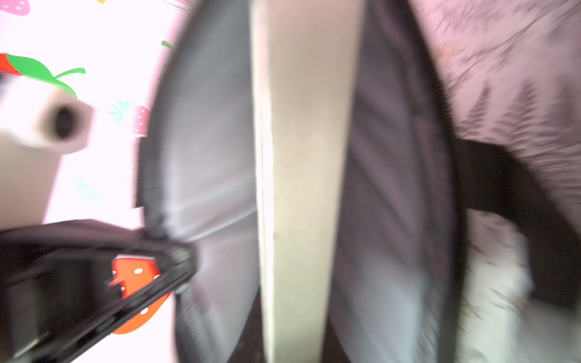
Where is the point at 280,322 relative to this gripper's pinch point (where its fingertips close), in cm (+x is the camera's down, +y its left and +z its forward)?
(-1.5, 0.2, -4.1)

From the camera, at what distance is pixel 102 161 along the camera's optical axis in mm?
452

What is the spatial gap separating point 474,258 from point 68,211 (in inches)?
25.76

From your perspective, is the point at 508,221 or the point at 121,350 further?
the point at 121,350

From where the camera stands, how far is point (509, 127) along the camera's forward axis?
0.121 m

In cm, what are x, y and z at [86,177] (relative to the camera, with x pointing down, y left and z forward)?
(-0.1, 43.6, 44.1)

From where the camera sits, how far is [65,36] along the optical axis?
0.420m

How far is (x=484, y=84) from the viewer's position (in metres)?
0.134

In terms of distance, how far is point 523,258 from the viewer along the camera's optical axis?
4.33 inches

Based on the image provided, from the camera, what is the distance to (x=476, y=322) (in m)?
0.124

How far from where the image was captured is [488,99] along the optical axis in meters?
0.131

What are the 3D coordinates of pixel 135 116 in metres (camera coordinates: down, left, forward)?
(-0.135, 0.356, 0.476)

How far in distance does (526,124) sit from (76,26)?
710 mm

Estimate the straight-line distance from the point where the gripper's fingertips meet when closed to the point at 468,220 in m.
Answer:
0.128

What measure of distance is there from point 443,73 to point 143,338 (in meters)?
0.728

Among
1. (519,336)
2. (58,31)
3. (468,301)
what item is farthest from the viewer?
(58,31)

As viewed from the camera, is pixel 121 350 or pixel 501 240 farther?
pixel 121 350

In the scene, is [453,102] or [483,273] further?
[453,102]

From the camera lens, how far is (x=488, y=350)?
11.8cm

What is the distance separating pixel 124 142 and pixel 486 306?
0.621 metres

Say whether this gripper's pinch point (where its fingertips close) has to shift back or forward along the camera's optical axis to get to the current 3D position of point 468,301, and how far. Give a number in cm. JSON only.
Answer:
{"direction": "forward", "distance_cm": 3.4}

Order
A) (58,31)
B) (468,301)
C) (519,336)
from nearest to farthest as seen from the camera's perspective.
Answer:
(519,336)
(468,301)
(58,31)

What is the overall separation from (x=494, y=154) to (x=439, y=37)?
99mm

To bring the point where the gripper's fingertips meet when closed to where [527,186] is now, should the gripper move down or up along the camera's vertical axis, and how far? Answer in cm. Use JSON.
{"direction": "up", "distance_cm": 4.6}

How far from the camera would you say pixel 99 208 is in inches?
17.83

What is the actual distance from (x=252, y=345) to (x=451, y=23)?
0.230 meters

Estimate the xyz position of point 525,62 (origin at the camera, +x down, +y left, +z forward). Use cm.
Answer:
(-6.3, -13.8, 11.8)
